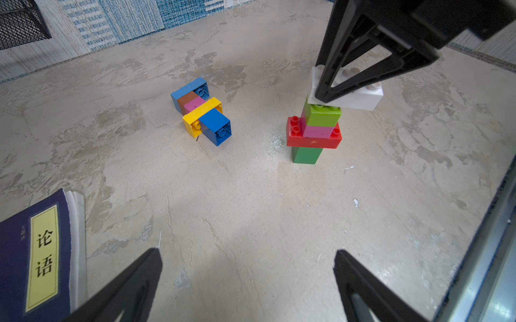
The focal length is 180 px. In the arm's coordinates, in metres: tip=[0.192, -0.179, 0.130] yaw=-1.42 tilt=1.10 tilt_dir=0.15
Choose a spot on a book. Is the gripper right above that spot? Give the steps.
Book: at (43, 234)
Where the gripper would land: (250, 276)
Gap right in the picture ≈ -0.225 m
Gap up in the picture ≈ 0.037 m
Picture right, in the arm's axes = (cos(yaw), sin(yaw)) = (cos(-1.42), sin(-1.42)) = (0.150, -0.989)
Picture up, in the arm's axes = (-sin(yaw), cos(yaw)) = (0.989, 0.150)
Move = gap right × picture right + gap up × picture up = -0.225 × (0.150, -0.989) + 0.037 × (0.989, 0.150) = (0.003, 0.228) m
Goal = tip + move = (0.192, -0.179) + (0.003, 0.228) = (0.195, 0.049) m
Length of the move = √(0.003² + 0.228²) = 0.228 m
Lined up (within 0.02 m)? 0.228 ≥ 0.02, so no
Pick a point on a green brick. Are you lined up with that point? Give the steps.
Green brick: at (305, 156)
Where the gripper would land: (250, 276)
Gap right in the picture ≈ 0.076 m
Gap up in the picture ≈ 0.128 m
Picture right, in the arm's axes = (cos(yaw), sin(yaw)) = (cos(-1.42), sin(-1.42)) = (0.150, -0.989)
Picture up, in the arm's axes = (-sin(yaw), cos(yaw)) = (0.989, 0.150)
Move = gap right × picture right + gap up × picture up = 0.076 × (0.150, -0.989) + 0.128 × (0.989, 0.150) = (0.138, -0.056) m
Goal = tip + move = (0.192, -0.179) + (0.138, -0.056) = (0.330, -0.235) m
Length of the move = √(0.138² + (-0.056)²) = 0.149 m
Lined up (within 0.02 m)? 0.149 ≥ 0.02, so no
